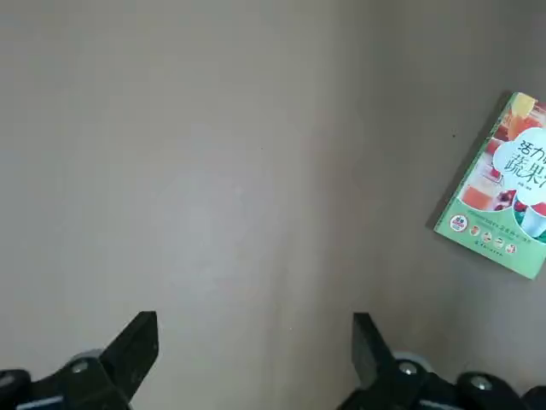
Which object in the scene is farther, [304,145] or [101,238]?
[101,238]

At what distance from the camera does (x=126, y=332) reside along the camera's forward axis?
0.118 meters

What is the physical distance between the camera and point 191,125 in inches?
20.47

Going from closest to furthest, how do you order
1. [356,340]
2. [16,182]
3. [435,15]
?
[356,340] → [435,15] → [16,182]

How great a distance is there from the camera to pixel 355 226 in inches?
21.18

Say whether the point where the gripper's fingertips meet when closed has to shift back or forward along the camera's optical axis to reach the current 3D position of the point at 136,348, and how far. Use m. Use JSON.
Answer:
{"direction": "back", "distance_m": 0.036}

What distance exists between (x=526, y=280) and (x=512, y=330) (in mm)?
90

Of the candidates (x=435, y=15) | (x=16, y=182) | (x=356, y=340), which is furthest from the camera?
(x=16, y=182)

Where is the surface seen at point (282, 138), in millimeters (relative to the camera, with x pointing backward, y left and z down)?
(-519, -13, -111)

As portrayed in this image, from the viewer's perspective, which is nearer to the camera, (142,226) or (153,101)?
(153,101)

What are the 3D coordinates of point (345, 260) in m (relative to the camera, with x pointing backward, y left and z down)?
(-0.547, -0.117, 0.083)

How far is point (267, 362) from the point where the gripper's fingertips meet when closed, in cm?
47.9

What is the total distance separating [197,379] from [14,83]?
577mm

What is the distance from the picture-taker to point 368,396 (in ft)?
0.254

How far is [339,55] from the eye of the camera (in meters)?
0.496

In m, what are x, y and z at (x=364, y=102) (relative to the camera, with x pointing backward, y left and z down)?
(-0.506, -0.138, -0.165)

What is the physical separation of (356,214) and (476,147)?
213 millimetres

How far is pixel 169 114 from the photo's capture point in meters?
0.518

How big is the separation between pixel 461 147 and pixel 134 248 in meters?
0.553

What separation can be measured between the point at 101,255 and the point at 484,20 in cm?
70.4

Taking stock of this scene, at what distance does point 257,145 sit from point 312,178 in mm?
102

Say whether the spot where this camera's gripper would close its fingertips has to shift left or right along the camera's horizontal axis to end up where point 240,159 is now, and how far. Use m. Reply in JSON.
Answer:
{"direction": "left", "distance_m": 0.046}

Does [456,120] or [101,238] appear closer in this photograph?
[456,120]

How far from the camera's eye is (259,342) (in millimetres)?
576

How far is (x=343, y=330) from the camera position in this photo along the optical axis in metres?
0.568

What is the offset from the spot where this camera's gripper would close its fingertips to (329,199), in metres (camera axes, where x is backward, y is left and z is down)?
(-0.376, -0.097, -0.067)

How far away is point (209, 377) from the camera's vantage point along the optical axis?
590mm
